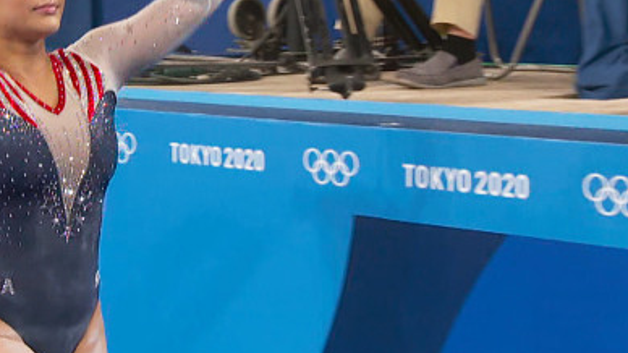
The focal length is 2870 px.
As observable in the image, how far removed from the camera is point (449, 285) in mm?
6475

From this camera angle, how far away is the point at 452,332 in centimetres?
649

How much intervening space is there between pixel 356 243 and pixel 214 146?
0.67 meters

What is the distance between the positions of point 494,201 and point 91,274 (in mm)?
1104

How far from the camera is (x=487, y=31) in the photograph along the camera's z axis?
1154 cm

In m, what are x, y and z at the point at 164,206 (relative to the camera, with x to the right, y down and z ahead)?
(-0.40, 0.08, 7.60)

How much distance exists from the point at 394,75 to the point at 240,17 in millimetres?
1949

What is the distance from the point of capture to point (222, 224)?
7320 mm

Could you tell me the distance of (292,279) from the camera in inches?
278

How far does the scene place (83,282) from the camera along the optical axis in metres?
5.40

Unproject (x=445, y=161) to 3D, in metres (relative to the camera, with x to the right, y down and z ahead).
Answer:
(0.29, -0.03, 6.36)

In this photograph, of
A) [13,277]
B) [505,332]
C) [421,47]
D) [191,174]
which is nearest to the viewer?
[13,277]

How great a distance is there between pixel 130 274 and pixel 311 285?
102 cm

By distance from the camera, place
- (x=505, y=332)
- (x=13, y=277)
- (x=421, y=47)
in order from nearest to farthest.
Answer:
(x=13, y=277)
(x=505, y=332)
(x=421, y=47)

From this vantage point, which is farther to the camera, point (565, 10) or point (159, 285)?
point (565, 10)

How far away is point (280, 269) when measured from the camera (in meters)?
7.10

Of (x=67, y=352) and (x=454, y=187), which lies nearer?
(x=67, y=352)

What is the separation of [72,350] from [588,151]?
3.81 ft

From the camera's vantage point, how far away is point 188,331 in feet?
24.7

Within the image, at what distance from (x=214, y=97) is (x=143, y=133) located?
0.69 metres

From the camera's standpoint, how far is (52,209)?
5293mm

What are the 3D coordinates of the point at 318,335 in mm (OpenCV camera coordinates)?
(10, 385, 6936)
